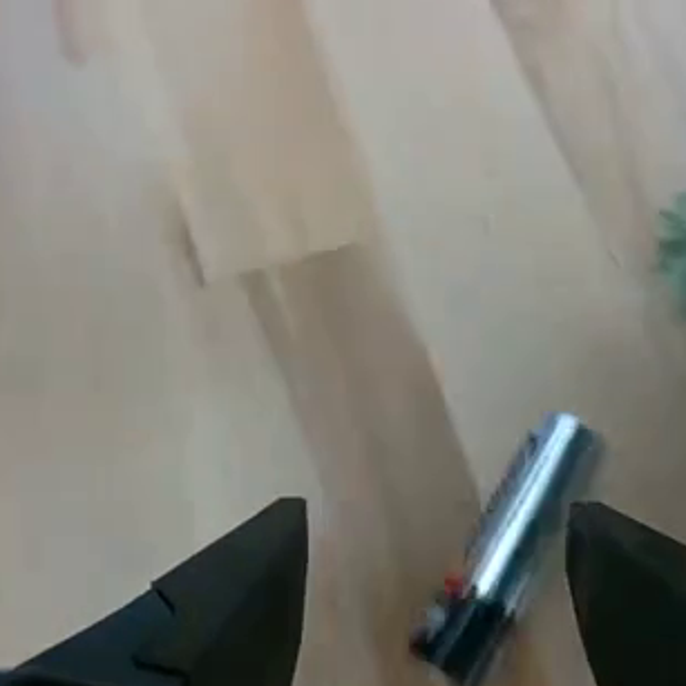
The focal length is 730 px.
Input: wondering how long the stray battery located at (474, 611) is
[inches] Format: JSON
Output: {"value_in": 2.1}
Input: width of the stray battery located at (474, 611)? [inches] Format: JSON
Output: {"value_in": 0.5}
